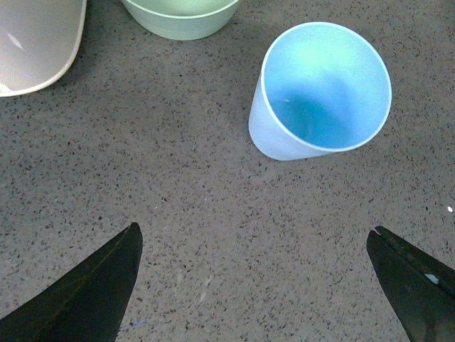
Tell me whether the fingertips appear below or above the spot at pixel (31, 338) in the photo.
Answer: Above.
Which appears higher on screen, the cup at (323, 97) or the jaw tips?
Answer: The cup at (323, 97).
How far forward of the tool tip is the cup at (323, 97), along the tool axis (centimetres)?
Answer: Roughly 13.2 cm.
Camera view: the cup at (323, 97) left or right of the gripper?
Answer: Right.
